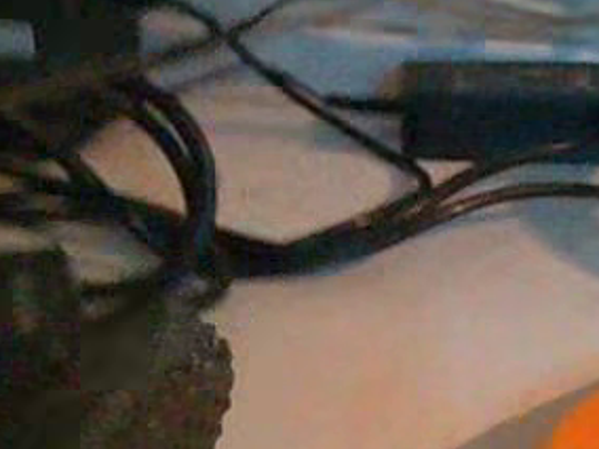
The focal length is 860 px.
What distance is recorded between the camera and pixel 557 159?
0.382m

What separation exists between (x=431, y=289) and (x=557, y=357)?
0.186ft

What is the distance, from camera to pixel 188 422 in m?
0.090

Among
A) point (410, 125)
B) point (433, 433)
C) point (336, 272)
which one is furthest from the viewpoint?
point (410, 125)

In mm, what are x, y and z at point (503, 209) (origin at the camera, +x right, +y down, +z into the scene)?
(87, -6, 359)

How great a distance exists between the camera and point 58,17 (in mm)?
376

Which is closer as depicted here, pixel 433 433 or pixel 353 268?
pixel 433 433

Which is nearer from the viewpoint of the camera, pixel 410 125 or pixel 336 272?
pixel 336 272

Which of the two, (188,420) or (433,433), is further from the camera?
(433,433)

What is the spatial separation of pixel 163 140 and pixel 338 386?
11.0 centimetres

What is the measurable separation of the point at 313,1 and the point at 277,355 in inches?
8.87

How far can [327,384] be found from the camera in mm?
257

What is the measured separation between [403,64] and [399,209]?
0.111 meters

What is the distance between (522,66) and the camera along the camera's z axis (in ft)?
1.355

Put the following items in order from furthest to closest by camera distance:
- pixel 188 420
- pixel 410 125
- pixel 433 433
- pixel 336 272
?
pixel 410 125, pixel 336 272, pixel 433 433, pixel 188 420

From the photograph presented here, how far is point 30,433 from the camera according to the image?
0.247 ft

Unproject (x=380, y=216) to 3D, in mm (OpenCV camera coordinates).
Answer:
(32, -3, 339)

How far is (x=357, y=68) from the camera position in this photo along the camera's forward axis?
17.21 inches

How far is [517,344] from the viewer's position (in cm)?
27.4

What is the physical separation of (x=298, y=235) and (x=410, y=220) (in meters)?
0.044

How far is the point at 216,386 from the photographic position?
9.9 cm

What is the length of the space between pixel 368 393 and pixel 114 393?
0.590ft

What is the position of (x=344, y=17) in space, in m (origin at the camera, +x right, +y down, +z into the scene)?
(0.023, -0.102, 0.436)
